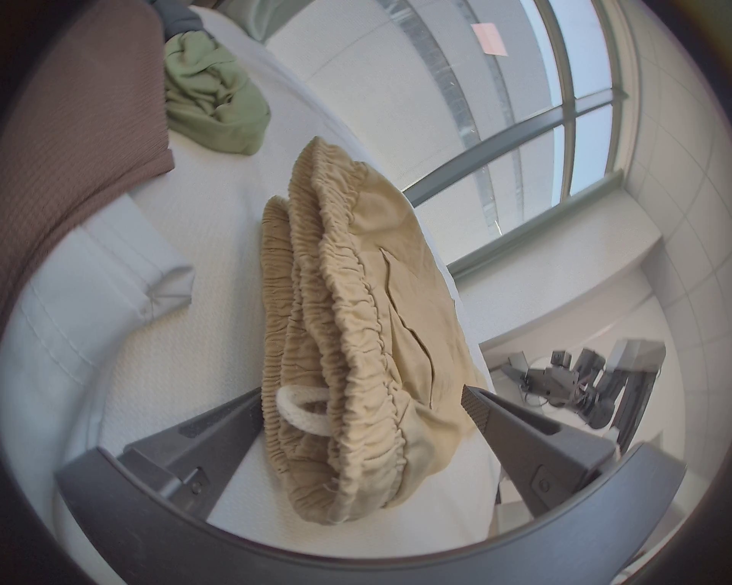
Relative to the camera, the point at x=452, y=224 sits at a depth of 1640 mm.
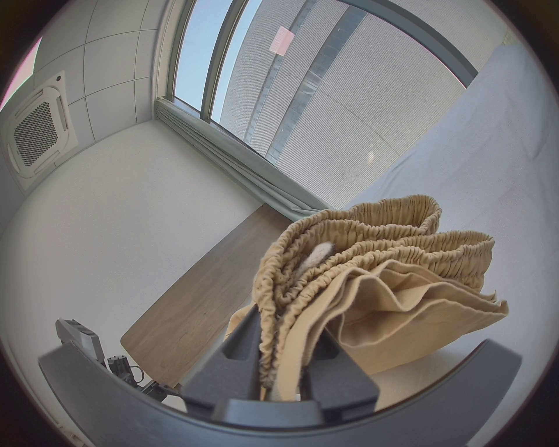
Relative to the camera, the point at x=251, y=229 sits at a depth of 1137 mm.
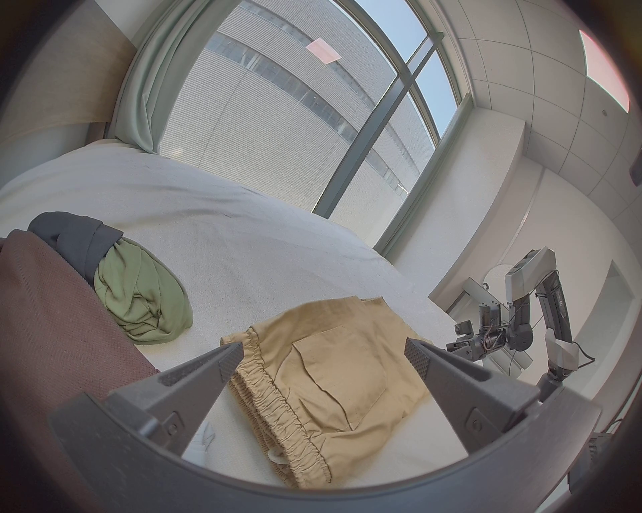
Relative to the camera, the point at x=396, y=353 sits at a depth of 286 mm.
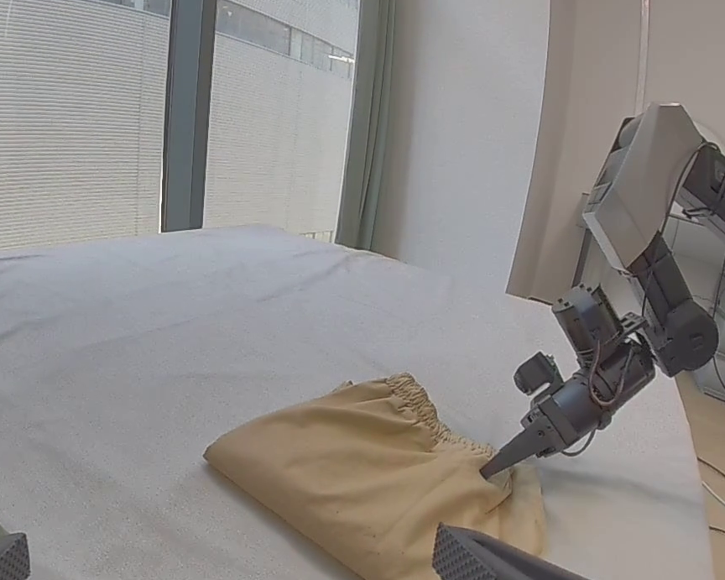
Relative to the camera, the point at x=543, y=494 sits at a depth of 427 mm.
